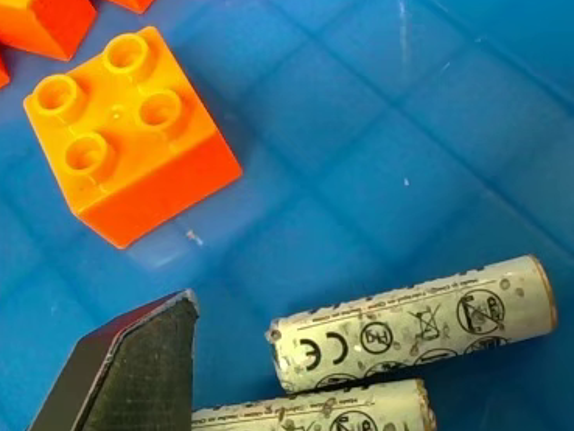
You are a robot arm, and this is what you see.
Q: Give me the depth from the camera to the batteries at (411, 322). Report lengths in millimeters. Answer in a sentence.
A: The batteries at (411, 322) sits 108 millimeters from the camera.
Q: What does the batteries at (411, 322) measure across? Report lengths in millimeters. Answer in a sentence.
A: In reality, the batteries at (411, 322) is 14 millimeters wide.
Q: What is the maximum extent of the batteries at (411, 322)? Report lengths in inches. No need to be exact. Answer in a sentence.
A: The real-world length of the batteries at (411, 322) comes to approximately 2 inches.
